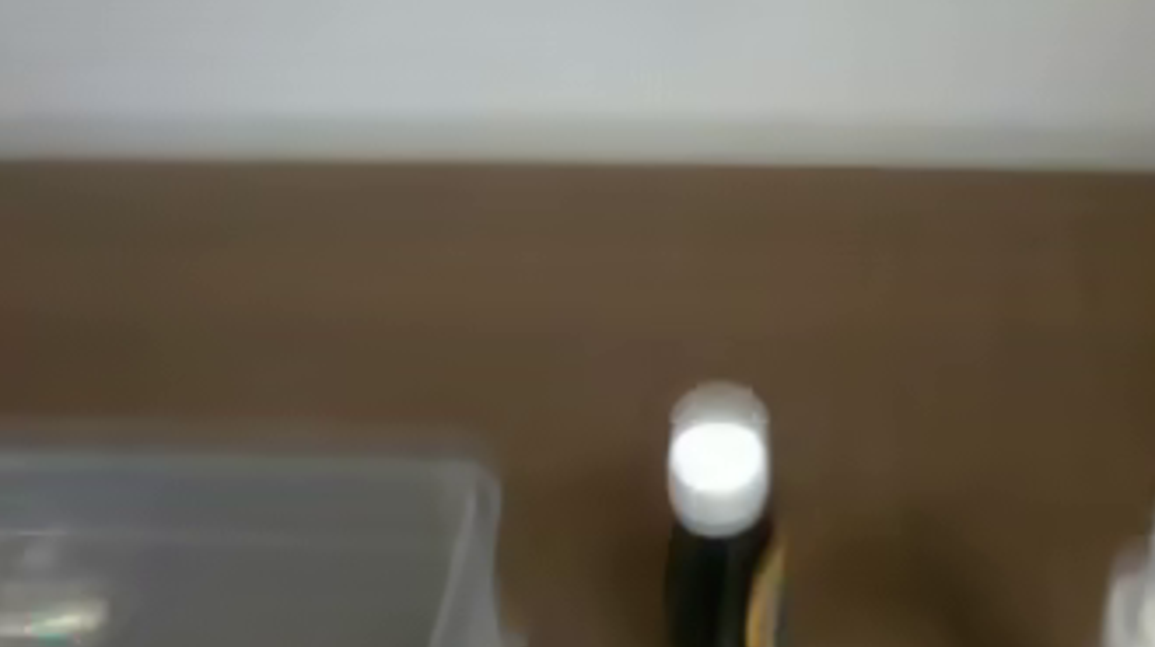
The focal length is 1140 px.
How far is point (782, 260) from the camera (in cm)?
58.1
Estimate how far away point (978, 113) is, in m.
0.631
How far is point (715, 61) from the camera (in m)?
0.629
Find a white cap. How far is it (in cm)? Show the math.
Pixel: (715, 452)
Opposite edges: (670, 459), (768, 459)
Size in the image = 768 - 670 = 98 px
Actual size: about 2.8 cm
Distance from the camera = focal length * actual size / size in the image = 1140 * 2.8 / 98 = 32.6 cm
